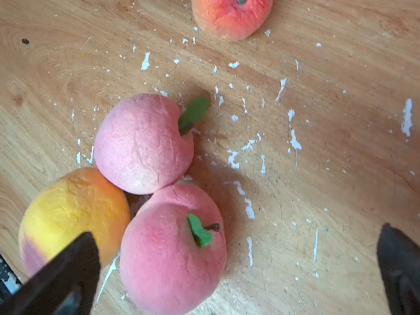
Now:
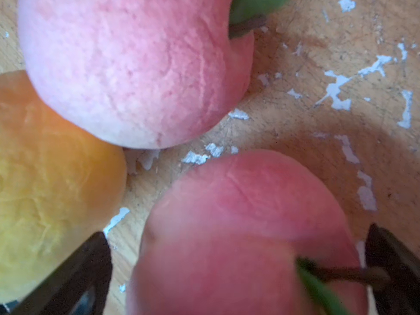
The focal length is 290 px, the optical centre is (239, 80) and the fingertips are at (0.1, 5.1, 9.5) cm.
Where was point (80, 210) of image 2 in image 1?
[107, 236]
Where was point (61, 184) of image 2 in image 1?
[100, 223]
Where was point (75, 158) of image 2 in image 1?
[107, 212]
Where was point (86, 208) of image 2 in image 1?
[110, 236]
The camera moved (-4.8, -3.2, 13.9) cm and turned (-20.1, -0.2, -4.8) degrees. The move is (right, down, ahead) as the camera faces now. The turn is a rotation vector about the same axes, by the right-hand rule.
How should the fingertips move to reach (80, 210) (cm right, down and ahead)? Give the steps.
Match in image 1: (107, 236)
Lens distortion: small, but non-square pixels can throw off triangulation
Depth by eye ≈ 9.7 cm
Right of the camera ≈ -5.3 cm
Down from the camera ≈ 4.1 cm
Offset = (right, down, depth) - fingertips = (-5.3, 4.1, 9.7) - (0.1, 5.1, 9.5) = (-5.4, -1.0, 0.2) cm
Between the fingers? no
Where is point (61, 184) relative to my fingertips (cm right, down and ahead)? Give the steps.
Match in image 1: (100, 223)
Lens distortion: small, but non-square pixels can throw off triangulation
Depth by eye ≈ 9.3 cm
Right of the camera ≈ -5.7 cm
Down from the camera ≈ 3.1 cm
Offset = (right, down, depth) - fingertips = (-5.7, 3.1, 9.3) - (0.1, 5.1, 9.5) = (-5.8, -2.0, -0.2) cm
Between the fingers? no
